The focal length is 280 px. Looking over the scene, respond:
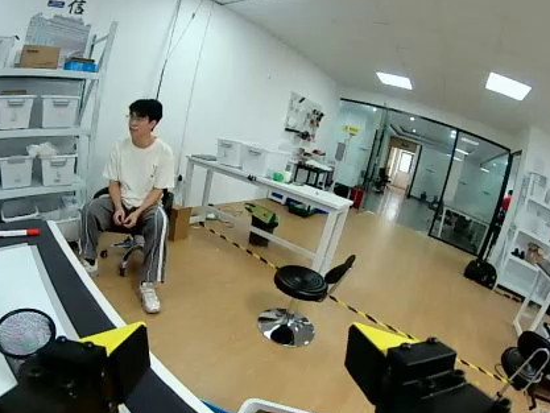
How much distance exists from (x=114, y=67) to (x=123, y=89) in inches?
9.49

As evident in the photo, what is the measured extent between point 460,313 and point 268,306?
6.847 ft

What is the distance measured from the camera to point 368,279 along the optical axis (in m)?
2.678

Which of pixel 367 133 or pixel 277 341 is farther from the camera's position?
pixel 367 133

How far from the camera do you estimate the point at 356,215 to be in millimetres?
5350

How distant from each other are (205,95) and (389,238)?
3524 millimetres

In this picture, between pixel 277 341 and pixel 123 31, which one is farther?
pixel 123 31

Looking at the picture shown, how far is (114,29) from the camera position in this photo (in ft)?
4.727

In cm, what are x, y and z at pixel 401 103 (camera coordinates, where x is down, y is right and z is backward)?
(-238.8, 296.4, -565.2)

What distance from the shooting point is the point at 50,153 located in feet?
4.731

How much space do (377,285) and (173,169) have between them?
7.066 ft

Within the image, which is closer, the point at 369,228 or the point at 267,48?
the point at 267,48

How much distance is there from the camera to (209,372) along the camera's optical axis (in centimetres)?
117.3

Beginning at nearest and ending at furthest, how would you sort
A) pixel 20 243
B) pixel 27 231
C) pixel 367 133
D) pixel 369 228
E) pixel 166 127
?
pixel 20 243, pixel 27 231, pixel 166 127, pixel 369 228, pixel 367 133

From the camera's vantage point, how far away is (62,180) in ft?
5.215

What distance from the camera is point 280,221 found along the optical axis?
392.9cm

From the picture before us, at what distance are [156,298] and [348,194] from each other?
4.890 metres

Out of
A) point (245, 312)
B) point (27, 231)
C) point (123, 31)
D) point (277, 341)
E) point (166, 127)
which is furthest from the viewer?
point (166, 127)

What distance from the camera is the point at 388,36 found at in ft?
9.610

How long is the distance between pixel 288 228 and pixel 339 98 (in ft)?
13.447

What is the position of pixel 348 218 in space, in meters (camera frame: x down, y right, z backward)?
(0.203, 1.366, -5.006)

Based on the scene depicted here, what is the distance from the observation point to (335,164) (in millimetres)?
5591

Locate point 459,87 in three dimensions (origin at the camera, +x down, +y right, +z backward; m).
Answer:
(-2.047, 3.188, -3.645)
